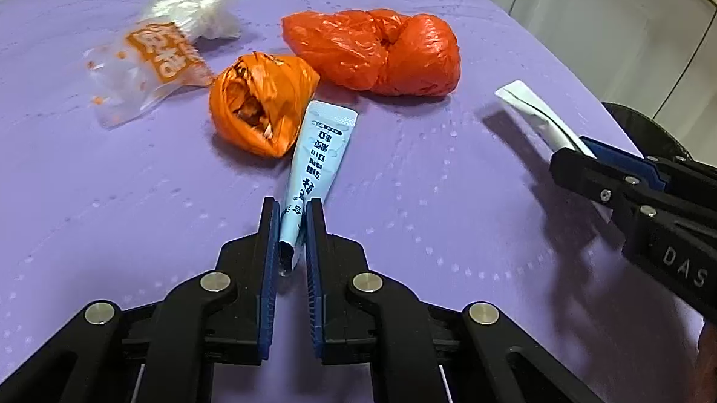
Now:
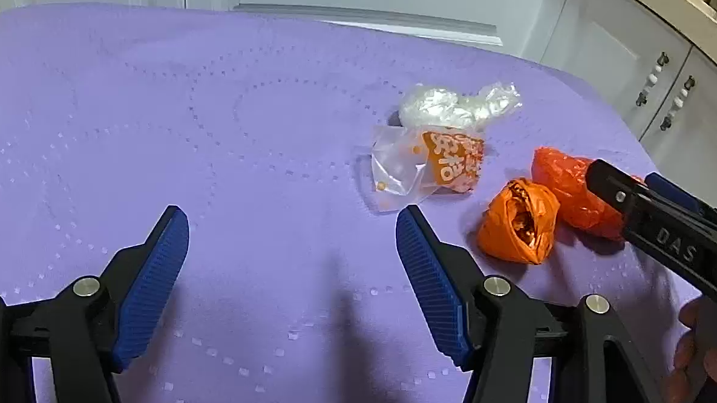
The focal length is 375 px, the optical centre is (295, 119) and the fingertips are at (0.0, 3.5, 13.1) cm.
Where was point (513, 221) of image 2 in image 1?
[241, 107]
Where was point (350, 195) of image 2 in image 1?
[87, 119]
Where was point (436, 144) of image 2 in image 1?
[144, 43]
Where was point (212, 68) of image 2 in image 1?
out of view
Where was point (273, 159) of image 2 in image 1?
[29, 108]
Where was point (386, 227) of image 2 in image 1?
[117, 140]
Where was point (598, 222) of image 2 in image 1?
[381, 78]
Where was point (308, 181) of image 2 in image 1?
[52, 118]
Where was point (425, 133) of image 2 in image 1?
[128, 36]
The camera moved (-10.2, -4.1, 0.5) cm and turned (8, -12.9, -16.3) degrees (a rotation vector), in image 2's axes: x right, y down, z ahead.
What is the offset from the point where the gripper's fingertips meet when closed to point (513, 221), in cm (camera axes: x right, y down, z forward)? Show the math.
Match in image 1: (241, 107)
Lens distortion: too large to triangulate
Depth by eye ≈ 16.4 cm
Right of the camera ≈ 11.2 cm
Down from the camera ≈ 5.3 cm
From the fingertips = (right, down, depth) - fingertips = (11.2, 5.3, 16.4) - (0.0, 3.5, 13.1) = (11.2, 1.8, 3.3) cm
Would closing now pinch that exact spot? no
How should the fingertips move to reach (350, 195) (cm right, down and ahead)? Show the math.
Match in image 1: (87, 119)
Lens distortion: too large to triangulate
Depth by eye ≈ 20.3 cm
Right of the camera ≈ 3.1 cm
Down from the camera ≈ 4.3 cm
From the fingertips = (right, down, depth) - fingertips = (3.1, 4.3, 20.3) - (0.0, 3.5, 13.1) = (3.1, 0.8, 7.2) cm
Would closing now pinch that exact spot? no
